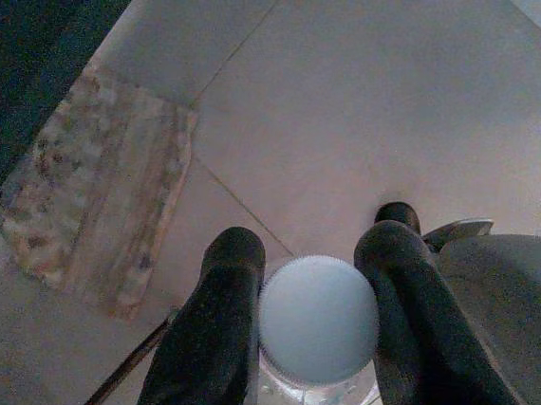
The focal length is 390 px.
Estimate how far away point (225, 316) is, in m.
0.068
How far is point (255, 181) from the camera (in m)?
0.623
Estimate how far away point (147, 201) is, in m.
0.657
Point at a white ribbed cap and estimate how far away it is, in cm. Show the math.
Location: (317, 301)
Edge pixels: (318, 256), (318, 383)
Span in pixels = 383 - 256 = 127 px
Real span: about 2.6 cm
Depth = focal length * real span / span in pixels = 390 * 2.6 / 127 = 8.0 cm
